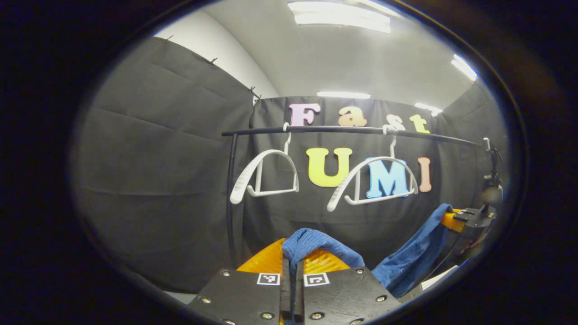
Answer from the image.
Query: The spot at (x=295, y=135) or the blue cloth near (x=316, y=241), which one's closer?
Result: blue cloth near (x=316, y=241)
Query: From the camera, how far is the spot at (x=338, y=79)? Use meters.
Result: 2.372
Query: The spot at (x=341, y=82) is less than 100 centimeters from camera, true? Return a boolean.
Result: false
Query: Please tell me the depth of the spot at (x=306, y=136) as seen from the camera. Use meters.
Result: 1.093
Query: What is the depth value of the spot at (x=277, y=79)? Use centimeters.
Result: 273.3
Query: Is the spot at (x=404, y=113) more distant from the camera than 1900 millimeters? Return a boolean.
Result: false
